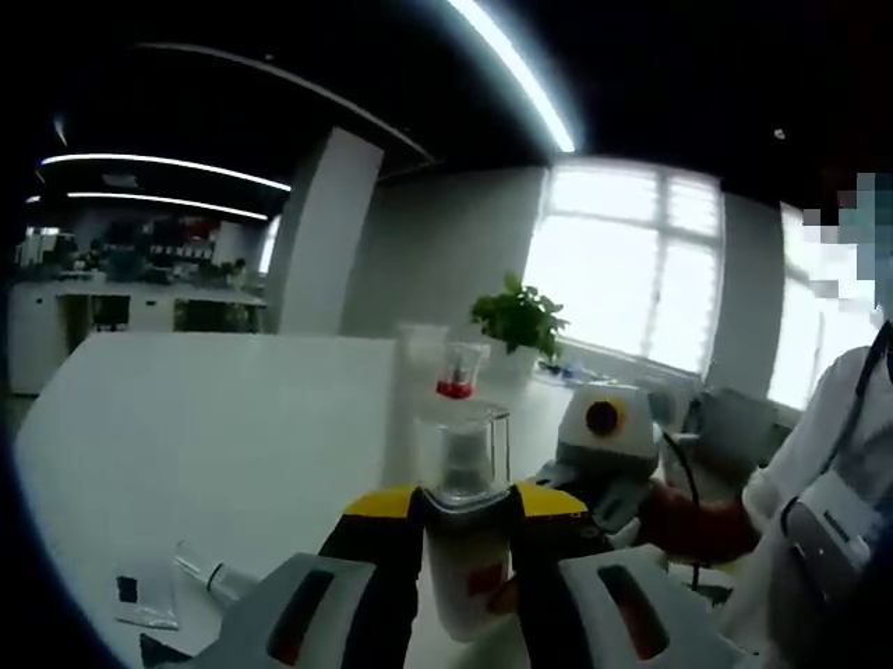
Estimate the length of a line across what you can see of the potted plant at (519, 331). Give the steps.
Physical size ≈ 30.7 cm
Opposite edges: (487, 295), (542, 356)
Size in pixels = sqrt((542 - 487)^2 + (356 - 295)^2) = 82 px
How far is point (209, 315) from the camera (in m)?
1.96
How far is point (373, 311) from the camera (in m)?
3.44
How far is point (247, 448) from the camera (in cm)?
26.2
